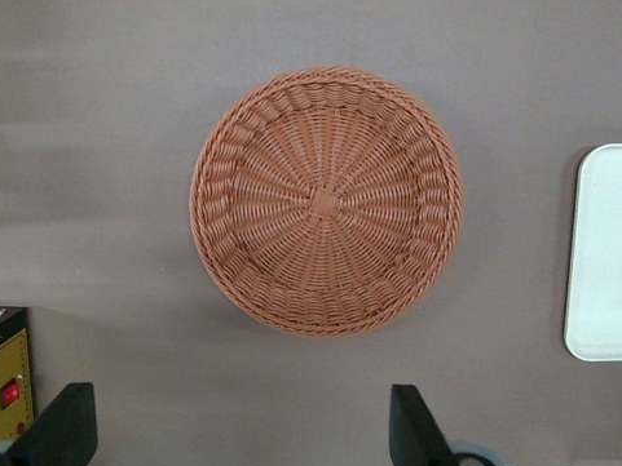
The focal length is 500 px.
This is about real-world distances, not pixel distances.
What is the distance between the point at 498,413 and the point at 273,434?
0.952 feet

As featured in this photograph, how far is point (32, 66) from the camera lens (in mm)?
556

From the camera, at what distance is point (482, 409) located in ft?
2.141

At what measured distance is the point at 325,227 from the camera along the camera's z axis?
0.591 m

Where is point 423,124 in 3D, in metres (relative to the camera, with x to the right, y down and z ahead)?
(0.117, -0.113, 0.529)

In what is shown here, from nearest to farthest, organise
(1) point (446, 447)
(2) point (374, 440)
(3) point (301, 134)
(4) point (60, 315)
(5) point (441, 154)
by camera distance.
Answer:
(1) point (446, 447)
(5) point (441, 154)
(3) point (301, 134)
(4) point (60, 315)
(2) point (374, 440)

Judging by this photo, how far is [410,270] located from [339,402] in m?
0.200

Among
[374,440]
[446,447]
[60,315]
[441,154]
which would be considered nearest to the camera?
[446,447]

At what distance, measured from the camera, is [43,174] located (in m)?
0.578

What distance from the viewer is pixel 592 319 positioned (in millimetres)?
633

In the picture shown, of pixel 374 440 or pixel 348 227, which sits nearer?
pixel 348 227

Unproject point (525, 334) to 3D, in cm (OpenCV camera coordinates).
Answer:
(26.6, 12.7, 63.7)

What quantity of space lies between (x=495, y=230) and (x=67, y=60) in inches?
21.19

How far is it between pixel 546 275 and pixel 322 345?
286 millimetres

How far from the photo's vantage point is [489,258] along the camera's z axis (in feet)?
2.026

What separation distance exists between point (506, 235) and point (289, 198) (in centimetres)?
26.5

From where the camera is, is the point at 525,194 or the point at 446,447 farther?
the point at 525,194

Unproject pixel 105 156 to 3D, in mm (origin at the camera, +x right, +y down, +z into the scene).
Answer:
(-242, -90, 577)

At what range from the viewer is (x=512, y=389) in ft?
2.129

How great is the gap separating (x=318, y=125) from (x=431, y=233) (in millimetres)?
175

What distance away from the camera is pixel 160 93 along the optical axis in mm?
567

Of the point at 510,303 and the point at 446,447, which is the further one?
the point at 510,303

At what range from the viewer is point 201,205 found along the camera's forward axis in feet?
1.767
